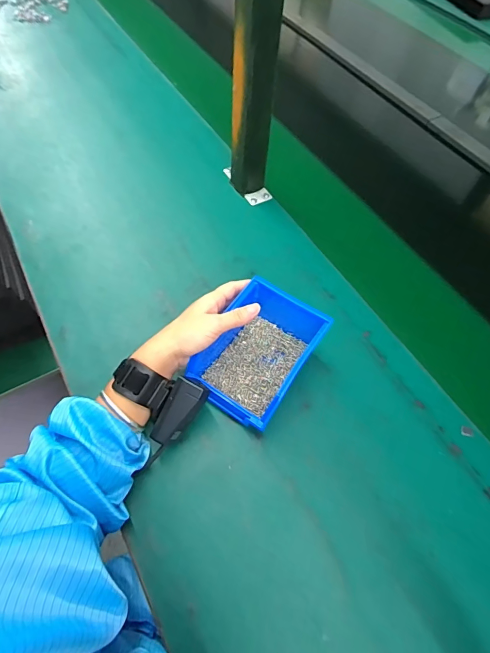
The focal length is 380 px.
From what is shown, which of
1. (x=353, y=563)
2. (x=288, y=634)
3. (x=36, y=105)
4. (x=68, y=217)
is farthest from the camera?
(x=36, y=105)

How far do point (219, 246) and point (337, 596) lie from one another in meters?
0.442

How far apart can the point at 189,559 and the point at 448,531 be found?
0.264m

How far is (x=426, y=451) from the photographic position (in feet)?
1.387

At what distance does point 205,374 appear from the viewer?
1.444 ft

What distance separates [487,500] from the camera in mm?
402

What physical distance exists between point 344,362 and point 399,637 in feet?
0.892

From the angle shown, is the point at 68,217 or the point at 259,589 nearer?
the point at 259,589

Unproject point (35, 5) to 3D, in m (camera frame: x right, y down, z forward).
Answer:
(-0.504, -0.771, 0.910)

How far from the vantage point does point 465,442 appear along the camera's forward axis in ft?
1.396

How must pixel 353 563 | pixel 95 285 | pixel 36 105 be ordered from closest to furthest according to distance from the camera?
pixel 353 563
pixel 95 285
pixel 36 105

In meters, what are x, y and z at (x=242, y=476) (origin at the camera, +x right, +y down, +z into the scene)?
(-0.002, 0.159, 0.400)

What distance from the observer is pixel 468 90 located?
1.424m

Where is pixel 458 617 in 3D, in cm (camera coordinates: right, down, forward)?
(20.3, 27.6, 35.9)

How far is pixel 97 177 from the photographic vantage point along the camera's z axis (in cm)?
61.9

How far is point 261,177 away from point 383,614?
0.579 metres

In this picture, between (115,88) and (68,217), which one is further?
(115,88)

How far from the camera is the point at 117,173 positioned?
626mm

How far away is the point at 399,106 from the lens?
768 mm

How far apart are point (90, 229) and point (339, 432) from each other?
450mm

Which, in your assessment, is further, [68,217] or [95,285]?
[68,217]

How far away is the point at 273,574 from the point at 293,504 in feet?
0.212

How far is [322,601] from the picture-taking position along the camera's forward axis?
0.353 meters
